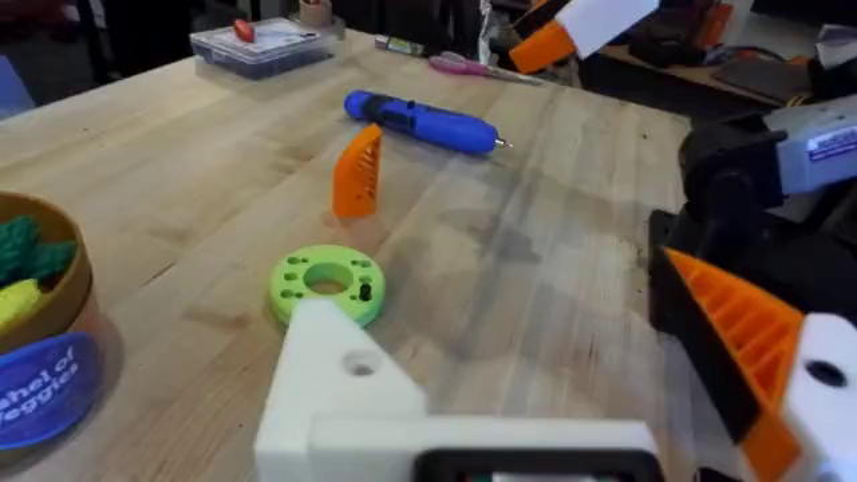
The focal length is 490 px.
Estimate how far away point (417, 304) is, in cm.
40.1
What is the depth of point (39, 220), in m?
0.281
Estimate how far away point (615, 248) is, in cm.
50.6
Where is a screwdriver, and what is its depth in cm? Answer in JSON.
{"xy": [457, 131], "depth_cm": 60.4}
